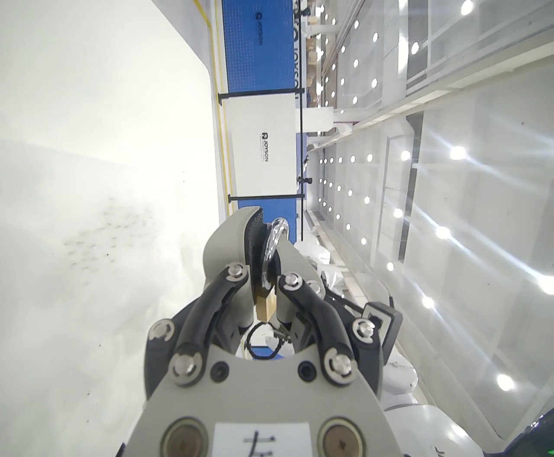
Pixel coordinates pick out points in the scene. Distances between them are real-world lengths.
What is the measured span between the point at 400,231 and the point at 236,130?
315.56 inches

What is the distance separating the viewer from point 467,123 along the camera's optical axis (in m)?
6.079

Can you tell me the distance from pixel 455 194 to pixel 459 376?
5.612 meters

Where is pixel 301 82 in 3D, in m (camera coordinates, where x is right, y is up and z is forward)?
(0.428, 1.997, 2.735)

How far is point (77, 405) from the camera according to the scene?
18.8cm

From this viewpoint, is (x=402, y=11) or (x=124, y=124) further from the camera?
(x=402, y=11)

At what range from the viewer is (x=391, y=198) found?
8711mm

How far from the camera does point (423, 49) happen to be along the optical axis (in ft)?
22.121

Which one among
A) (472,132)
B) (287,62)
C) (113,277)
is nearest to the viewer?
(113,277)

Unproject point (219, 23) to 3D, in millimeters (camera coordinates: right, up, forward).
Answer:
(-653, 2683, 2520)

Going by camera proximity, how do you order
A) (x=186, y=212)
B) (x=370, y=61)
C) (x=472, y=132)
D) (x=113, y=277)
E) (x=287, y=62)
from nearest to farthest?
(x=113, y=277), (x=186, y=212), (x=287, y=62), (x=472, y=132), (x=370, y=61)

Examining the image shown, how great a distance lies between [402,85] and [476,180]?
452.1cm

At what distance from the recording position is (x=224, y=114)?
2.944 metres

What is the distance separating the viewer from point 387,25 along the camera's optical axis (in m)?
7.547

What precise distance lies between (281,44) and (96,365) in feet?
11.437

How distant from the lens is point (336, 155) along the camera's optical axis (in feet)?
37.884

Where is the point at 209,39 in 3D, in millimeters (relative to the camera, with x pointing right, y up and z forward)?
(-754, 2387, 2456)

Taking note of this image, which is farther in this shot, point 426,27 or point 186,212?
point 426,27

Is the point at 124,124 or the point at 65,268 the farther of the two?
the point at 124,124

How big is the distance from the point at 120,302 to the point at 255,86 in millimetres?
3274

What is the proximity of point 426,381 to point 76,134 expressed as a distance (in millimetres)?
9794

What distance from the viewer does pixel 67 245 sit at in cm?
18.3

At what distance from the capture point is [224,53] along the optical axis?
8.707ft
